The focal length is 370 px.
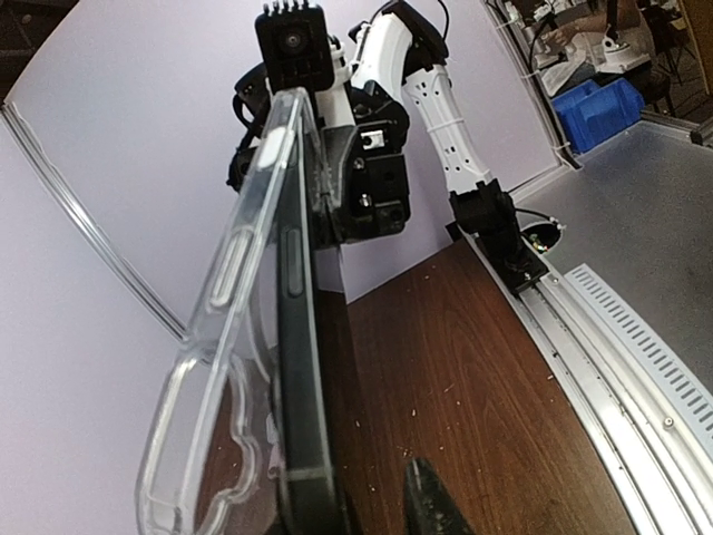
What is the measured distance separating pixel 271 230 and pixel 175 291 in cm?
92.1

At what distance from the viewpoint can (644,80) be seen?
932 millimetres

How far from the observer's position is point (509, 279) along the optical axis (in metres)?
0.557

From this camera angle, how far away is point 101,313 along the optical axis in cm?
70.9

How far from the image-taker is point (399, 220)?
0.729 feet

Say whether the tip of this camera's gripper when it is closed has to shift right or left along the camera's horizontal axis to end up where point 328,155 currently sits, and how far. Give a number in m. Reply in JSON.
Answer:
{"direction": "left", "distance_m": 0.019}

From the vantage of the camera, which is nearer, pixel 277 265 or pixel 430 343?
pixel 277 265

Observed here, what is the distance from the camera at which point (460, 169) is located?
0.512m

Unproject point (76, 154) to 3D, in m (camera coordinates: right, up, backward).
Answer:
(-0.698, 0.301, -0.683)

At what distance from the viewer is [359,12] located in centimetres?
59.2

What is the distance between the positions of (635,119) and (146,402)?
4.222 feet

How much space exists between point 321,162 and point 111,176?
2.700 ft

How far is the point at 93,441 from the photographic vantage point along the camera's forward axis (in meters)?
0.530

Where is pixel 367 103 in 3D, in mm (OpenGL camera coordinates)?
(1, 157, -310)

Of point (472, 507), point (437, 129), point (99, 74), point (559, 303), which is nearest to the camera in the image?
point (472, 507)

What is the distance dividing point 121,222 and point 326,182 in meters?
0.853

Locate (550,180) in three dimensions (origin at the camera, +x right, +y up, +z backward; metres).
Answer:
(0.393, 0.212, -0.714)

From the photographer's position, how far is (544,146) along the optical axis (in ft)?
2.365

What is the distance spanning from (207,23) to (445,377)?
77.6 centimetres

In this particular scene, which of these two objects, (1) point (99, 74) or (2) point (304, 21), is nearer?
(2) point (304, 21)

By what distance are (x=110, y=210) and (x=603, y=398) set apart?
1.013 meters

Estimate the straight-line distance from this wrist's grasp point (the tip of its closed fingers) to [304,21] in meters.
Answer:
0.191

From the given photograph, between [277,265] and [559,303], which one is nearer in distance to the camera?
[277,265]

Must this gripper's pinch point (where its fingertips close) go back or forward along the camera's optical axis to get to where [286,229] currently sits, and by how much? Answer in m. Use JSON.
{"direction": "back", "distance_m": 0.018}

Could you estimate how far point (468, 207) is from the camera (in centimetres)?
53.0

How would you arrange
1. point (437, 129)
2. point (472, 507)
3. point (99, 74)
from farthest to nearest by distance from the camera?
1. point (99, 74)
2. point (437, 129)
3. point (472, 507)

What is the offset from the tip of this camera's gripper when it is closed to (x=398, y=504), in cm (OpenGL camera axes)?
(3.5, -20.4, -28.3)
